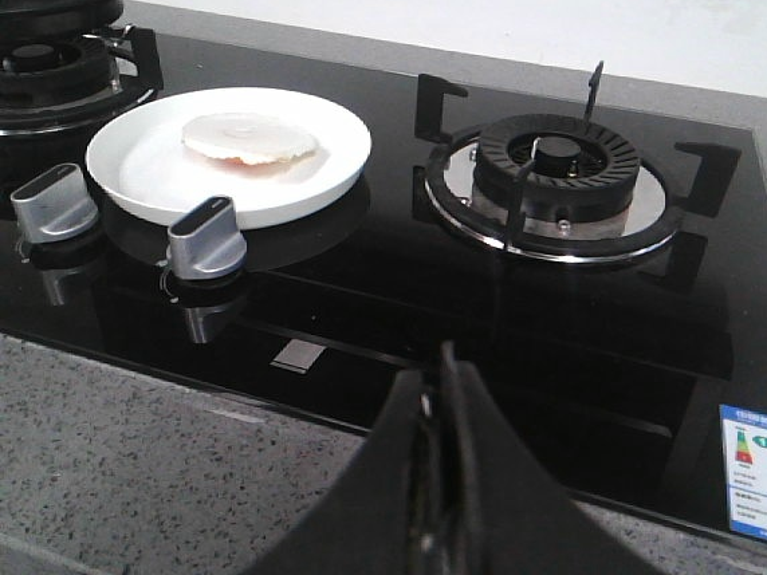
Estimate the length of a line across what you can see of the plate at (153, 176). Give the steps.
True span ≈ 17.8 cm
Edges: (87, 150), (363, 163)
Span in the image = sqrt((363 - 87)^2 + (163 - 150)^2) = 276 px
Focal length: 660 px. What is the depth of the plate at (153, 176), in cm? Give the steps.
Depth = focal length * true span / span in the image = 660 * 17.8 / 276 = 42.6 cm
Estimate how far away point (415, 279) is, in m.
0.376
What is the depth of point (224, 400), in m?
0.302
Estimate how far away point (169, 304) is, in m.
0.347
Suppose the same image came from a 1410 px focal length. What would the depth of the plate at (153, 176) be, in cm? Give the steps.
Depth = focal length * true span / span in the image = 1410 * 17.8 / 276 = 90.9 cm
